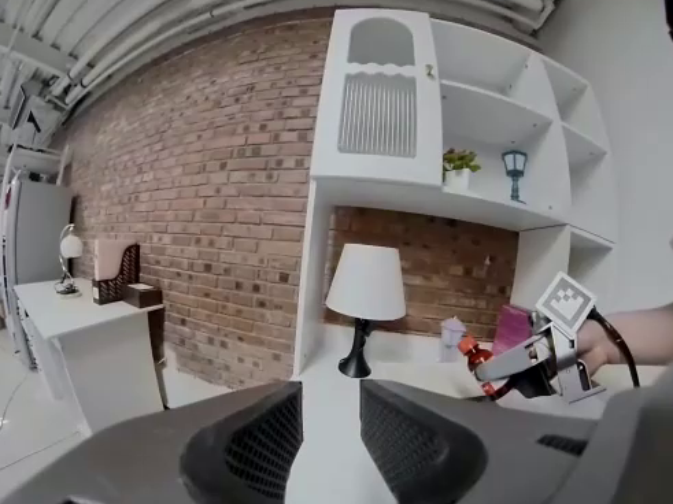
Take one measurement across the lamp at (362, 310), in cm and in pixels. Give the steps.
Actual span ≈ 16.7 cm
Edges: (336, 310), (405, 310)
Apparent span = 405 − 336 = 69 px
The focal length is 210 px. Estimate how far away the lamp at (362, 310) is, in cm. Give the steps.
Depth = focal length × actual span / apparent span = 210 × 16.7 / 69 = 50.8 cm
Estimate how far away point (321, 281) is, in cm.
67.6
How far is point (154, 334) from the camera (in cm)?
97.3
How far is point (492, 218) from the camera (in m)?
0.534
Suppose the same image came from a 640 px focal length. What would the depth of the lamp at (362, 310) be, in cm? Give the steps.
Depth = focal length × actual span / apparent span = 640 × 16.7 / 69 = 154.9 cm
